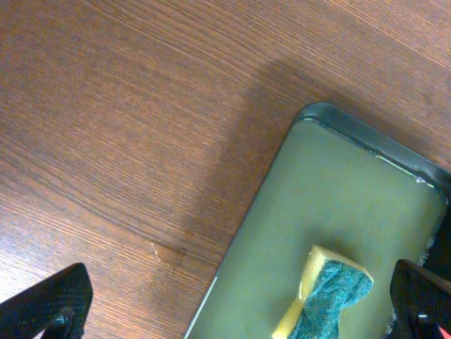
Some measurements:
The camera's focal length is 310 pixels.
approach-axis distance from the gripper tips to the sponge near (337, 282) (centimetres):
11.8
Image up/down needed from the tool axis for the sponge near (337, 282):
down
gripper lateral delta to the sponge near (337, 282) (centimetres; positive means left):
-7.9
